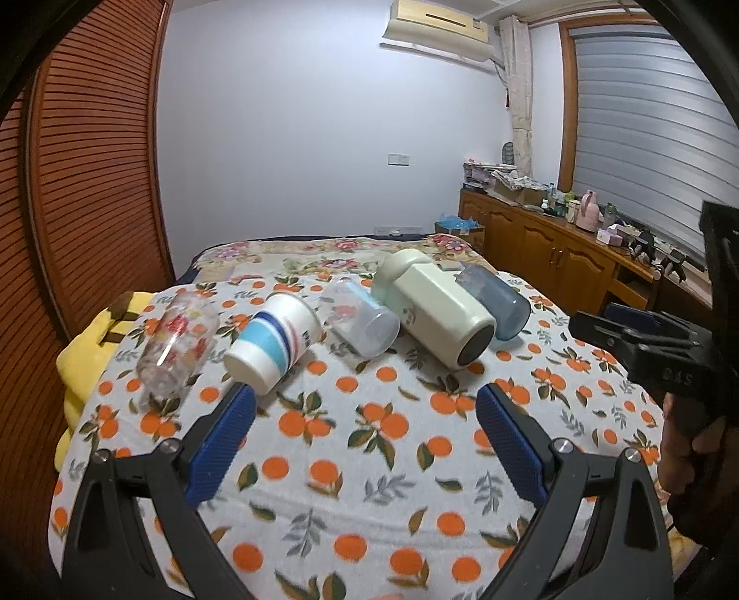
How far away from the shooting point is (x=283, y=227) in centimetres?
211.2

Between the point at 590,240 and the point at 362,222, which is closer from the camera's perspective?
the point at 590,240

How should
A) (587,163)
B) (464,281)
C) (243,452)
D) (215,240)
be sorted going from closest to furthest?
(243,452) < (464,281) < (587,163) < (215,240)

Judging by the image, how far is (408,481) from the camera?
179mm

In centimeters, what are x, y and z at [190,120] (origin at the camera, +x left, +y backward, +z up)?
(132.2, -147.0, 139.9)

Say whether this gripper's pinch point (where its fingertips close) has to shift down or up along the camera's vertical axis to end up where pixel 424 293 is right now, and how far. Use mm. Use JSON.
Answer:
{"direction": "up", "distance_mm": 49}

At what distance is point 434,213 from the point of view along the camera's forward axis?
2.326 metres

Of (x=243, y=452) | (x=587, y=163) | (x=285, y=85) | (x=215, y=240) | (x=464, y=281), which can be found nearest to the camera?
(x=243, y=452)

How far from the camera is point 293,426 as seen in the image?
0.216 metres

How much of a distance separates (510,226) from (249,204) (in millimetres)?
1909

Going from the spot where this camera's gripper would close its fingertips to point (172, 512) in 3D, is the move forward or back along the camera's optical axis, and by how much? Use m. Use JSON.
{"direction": "back", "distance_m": 0.091}

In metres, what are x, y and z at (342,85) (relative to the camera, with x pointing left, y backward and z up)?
(0.181, -1.624, 1.642)

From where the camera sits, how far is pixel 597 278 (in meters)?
1.067

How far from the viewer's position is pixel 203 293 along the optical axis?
39.5 centimetres

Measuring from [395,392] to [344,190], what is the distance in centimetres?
207.4

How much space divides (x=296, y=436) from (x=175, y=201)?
2336 millimetres

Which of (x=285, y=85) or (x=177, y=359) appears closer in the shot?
(x=177, y=359)

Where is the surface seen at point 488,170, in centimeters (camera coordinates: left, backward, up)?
(-91.1, -182.0, 103.0)

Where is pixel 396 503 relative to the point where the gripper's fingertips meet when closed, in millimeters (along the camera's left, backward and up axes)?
(-20, -32, -102)

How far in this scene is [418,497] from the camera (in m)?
0.167

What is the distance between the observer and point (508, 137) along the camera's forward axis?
2.037 meters

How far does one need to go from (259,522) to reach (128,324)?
21.24 inches

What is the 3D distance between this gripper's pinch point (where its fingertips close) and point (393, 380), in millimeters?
148

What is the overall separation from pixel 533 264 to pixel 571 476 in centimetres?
179.4

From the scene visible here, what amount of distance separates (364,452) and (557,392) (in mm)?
223

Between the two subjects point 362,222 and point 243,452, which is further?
point 362,222

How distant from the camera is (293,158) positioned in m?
1.853
